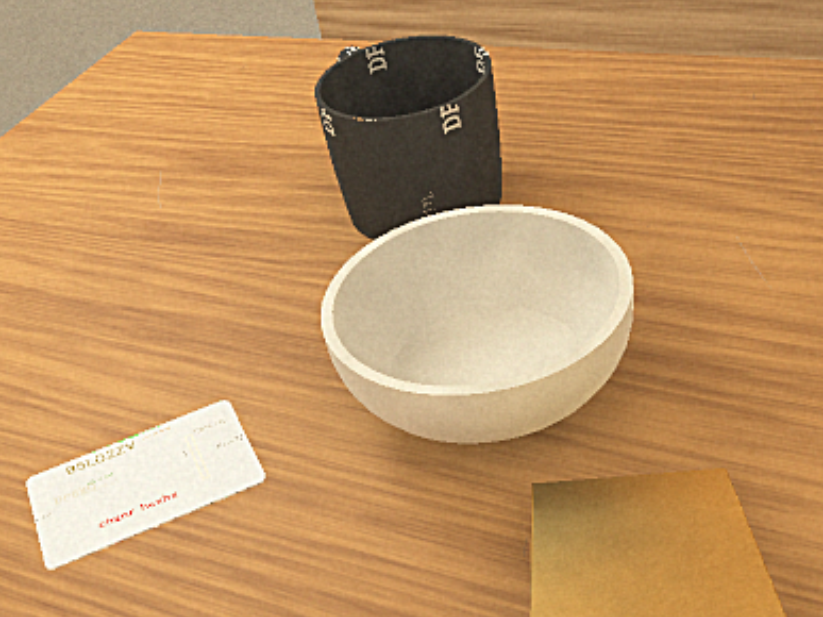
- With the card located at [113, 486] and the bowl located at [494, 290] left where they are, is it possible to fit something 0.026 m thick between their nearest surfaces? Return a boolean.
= true
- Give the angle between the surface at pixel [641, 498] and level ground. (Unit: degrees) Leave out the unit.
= 24
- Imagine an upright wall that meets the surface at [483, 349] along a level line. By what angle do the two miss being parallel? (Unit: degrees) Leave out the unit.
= 90
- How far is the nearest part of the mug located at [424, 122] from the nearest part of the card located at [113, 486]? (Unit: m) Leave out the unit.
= 0.118
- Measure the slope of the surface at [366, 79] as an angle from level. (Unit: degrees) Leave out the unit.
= 89
